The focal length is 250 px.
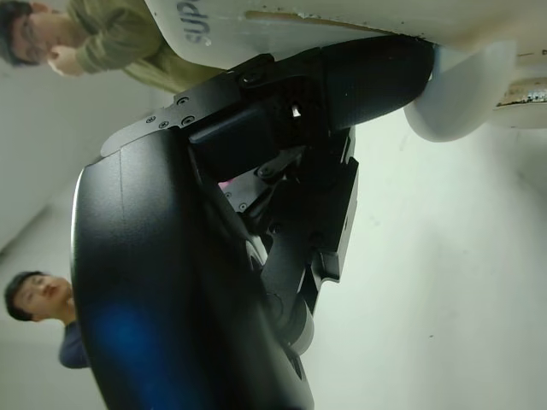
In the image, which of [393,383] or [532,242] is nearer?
[532,242]

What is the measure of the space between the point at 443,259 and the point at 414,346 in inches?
2.05

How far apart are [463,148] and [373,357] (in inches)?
5.44

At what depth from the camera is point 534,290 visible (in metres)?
0.083

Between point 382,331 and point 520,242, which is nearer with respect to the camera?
point 520,242

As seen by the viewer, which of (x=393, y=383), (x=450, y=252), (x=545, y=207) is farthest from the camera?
(x=393, y=383)

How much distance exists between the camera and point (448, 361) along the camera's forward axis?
0.113m

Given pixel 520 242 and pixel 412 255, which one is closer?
pixel 520 242

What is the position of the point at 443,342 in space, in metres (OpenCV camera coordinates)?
(0.081, 0.067, 0.116)

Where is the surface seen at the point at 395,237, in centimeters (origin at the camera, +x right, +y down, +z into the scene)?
(7.4, 2.2, 14.6)

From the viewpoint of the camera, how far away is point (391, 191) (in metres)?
0.148

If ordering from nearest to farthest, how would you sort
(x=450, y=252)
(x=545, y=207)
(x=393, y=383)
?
(x=545, y=207), (x=450, y=252), (x=393, y=383)

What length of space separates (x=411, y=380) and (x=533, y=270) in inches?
3.52

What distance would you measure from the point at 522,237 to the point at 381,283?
0.268 feet

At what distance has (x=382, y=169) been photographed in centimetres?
15.5

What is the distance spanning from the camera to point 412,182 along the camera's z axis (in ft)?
0.440

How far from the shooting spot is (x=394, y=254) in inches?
5.77

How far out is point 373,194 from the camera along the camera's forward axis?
16.4cm

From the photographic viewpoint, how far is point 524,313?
0.085 m

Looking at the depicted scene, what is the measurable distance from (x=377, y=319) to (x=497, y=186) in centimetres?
10.6

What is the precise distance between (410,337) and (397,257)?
0.042 m

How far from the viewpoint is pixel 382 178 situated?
155 mm

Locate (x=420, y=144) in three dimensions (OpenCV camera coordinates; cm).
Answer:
(7.9, -2.8, 13.1)
